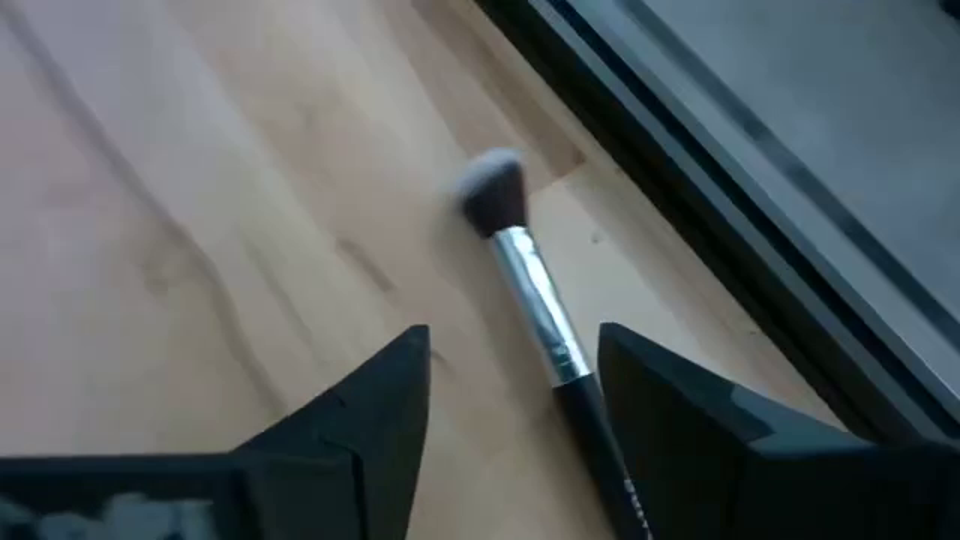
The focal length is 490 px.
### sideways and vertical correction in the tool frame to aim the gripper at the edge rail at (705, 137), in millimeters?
right: 65 millimeters and up: 39 millimeters

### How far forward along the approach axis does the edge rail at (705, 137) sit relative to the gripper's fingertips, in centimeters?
about 6.9 centimeters

